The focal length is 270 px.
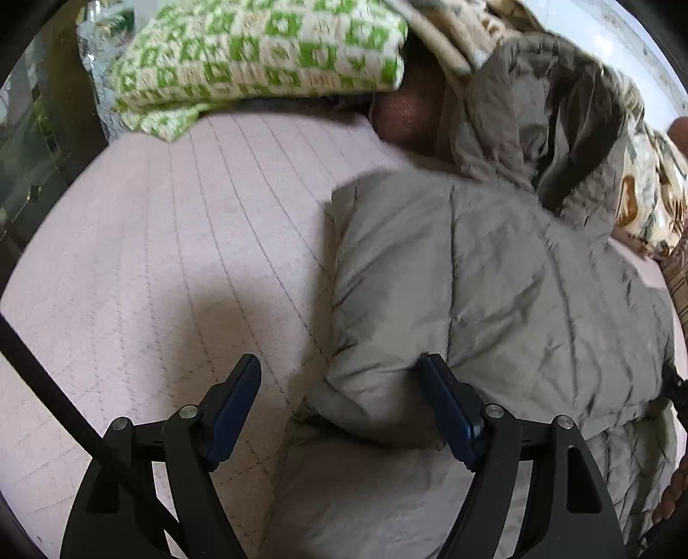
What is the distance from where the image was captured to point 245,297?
182 mm

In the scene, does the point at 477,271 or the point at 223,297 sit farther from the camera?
the point at 223,297

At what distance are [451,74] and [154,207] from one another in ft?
1.297

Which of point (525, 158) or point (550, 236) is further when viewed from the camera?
point (525, 158)

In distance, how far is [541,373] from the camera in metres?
0.097

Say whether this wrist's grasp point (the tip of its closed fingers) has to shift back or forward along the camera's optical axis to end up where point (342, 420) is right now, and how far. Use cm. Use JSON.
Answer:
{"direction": "back", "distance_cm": 2.2}

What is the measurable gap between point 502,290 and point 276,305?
5.68 inches

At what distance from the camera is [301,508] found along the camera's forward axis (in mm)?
89

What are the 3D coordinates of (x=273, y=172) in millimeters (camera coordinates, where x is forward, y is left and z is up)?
(265, 75, 126)

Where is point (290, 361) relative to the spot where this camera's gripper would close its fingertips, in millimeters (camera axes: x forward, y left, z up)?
(30, 32, -12)

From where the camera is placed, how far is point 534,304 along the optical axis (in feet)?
0.377

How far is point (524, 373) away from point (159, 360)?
0.716 ft

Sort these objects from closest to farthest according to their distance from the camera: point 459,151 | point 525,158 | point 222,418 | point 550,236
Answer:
1. point 222,418
2. point 550,236
3. point 459,151
4. point 525,158

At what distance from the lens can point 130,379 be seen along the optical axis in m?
0.135

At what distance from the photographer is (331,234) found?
22.5 centimetres

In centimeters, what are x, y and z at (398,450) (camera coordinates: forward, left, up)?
(10.6, -2.7, -7.7)

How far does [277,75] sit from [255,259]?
24.8 cm

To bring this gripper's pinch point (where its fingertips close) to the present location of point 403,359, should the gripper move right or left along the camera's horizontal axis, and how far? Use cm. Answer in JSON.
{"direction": "right", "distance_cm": 2.7}

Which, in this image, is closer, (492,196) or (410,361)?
(410,361)

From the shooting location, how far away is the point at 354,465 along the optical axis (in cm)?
10.3

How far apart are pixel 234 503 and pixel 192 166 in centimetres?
34.1

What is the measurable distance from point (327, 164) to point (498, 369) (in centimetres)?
27.1

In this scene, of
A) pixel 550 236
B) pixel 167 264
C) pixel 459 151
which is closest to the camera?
pixel 550 236

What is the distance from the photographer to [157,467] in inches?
4.19

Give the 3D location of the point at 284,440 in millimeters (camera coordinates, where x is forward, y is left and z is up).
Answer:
(128, 32, -85)

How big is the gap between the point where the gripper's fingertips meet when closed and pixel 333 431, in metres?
0.039

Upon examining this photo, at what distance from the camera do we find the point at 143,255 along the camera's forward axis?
0.634ft
